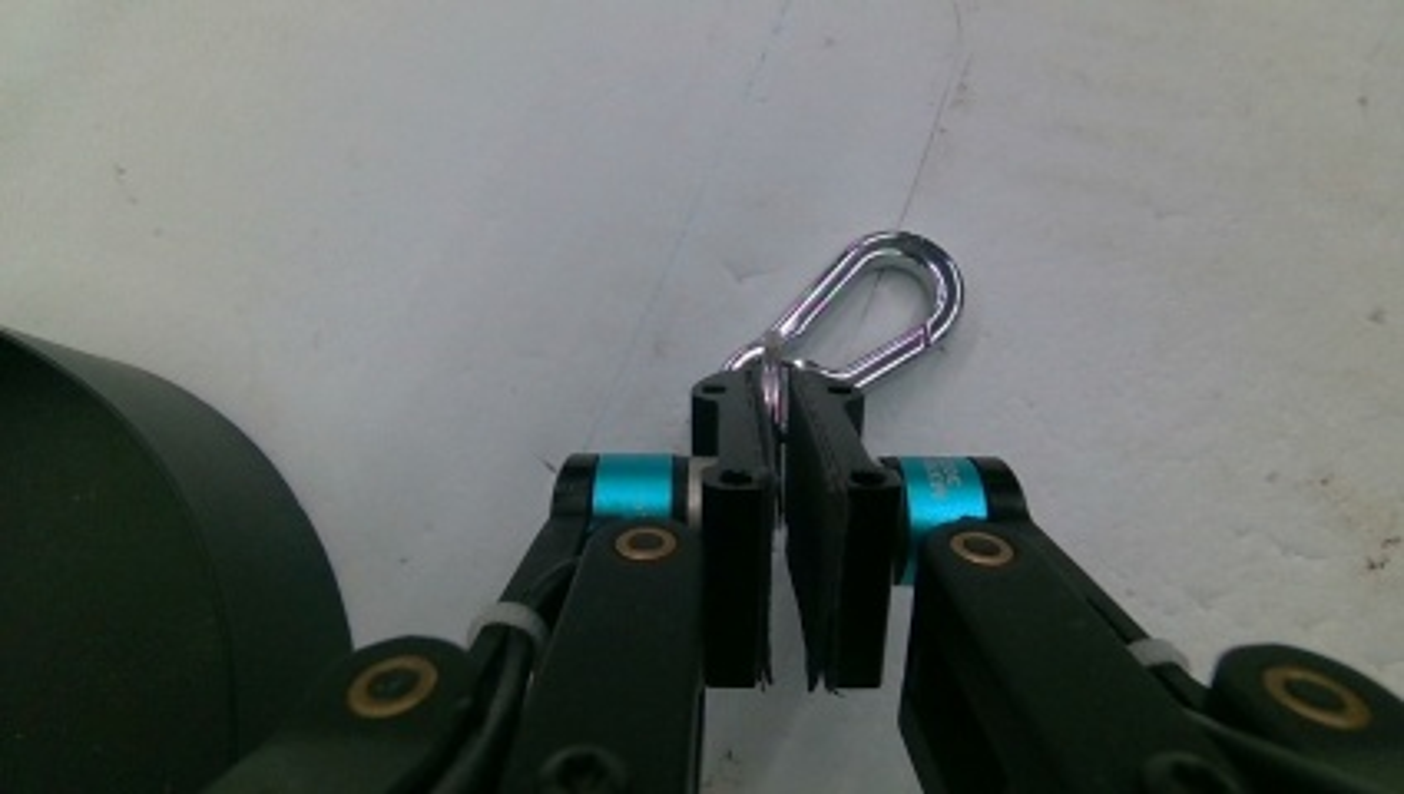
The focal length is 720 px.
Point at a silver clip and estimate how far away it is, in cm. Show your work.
Location: (889, 249)
Opposite edges: (812, 285), (891, 369)
Span in the image = √((891 - 812)² + (369 - 285)²) = 115 px
Real span ≈ 2.0 cm
Distance from the camera = focal length × real span / span in the image = 720 × 2.0 / 115 = 12.5 cm
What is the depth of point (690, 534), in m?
0.069
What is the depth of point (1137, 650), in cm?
6.0
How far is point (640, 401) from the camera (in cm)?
12.6
